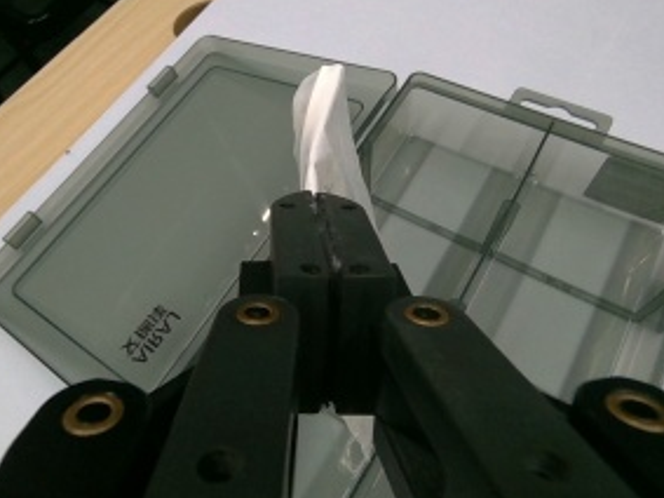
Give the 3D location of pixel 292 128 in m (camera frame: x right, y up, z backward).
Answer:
(-0.022, 0.065, -0.270)

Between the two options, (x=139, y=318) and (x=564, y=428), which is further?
(x=139, y=318)

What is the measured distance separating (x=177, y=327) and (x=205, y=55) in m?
0.170

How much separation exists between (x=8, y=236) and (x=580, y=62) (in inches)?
12.49

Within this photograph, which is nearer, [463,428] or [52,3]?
[463,428]

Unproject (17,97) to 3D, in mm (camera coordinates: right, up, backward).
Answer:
(-219, 106, -331)

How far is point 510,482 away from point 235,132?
0.813 ft

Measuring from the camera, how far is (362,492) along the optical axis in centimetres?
19.1

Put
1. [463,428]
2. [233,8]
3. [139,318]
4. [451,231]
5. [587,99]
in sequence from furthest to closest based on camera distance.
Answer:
[233,8] → [587,99] → [451,231] → [139,318] → [463,428]

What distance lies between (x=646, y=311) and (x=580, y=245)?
1.46 inches

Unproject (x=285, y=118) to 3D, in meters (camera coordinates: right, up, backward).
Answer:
(-0.026, 0.070, -0.273)

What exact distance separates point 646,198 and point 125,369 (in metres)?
0.230

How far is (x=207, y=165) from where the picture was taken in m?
0.263

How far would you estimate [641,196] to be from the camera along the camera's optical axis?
0.748 feet

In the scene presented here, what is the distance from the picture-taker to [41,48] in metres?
0.925

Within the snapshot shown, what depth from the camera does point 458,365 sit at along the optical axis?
67 mm

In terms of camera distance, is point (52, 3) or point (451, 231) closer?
point (451, 231)

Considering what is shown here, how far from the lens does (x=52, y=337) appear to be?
0.219 meters

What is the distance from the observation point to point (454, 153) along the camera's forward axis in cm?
26.3

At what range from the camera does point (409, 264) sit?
23.6 cm

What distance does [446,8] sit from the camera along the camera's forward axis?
31.8 centimetres

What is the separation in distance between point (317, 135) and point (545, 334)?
145mm

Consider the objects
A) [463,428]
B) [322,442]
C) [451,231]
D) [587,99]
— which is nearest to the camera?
[463,428]
